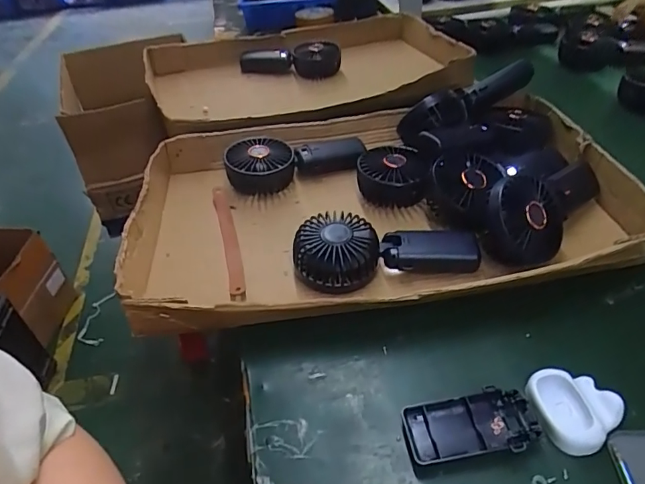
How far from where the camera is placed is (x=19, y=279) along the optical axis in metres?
1.198

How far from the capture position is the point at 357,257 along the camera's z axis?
1.459 ft

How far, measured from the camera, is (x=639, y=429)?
34.2 centimetres

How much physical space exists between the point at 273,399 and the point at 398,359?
113mm

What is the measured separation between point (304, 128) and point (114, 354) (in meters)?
1.018

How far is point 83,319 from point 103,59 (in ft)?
2.585

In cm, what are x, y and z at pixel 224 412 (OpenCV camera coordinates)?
(-24.3, 42.3, 115.4)

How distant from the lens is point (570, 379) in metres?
0.363

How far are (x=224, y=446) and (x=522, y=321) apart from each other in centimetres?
90.8

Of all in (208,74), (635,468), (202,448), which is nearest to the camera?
(635,468)

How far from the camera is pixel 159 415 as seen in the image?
1.203 metres

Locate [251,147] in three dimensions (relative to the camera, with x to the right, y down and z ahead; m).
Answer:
(-0.089, -0.119, 0.588)

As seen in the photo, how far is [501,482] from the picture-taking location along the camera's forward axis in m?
0.324

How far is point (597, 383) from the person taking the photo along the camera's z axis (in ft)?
1.194

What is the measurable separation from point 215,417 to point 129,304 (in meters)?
0.848

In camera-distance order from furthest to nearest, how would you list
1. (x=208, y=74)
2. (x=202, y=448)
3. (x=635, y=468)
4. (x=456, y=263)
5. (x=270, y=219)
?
(x=202, y=448) → (x=208, y=74) → (x=270, y=219) → (x=456, y=263) → (x=635, y=468)

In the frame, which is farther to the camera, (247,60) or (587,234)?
(247,60)

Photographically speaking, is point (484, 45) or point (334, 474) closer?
point (334, 474)

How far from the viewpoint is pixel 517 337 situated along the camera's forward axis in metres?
0.408

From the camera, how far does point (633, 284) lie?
1.452ft

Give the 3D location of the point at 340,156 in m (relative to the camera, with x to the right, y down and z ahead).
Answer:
(0.024, -0.112, 0.612)

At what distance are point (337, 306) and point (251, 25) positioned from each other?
3.187 feet

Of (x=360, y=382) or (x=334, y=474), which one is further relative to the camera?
(x=360, y=382)
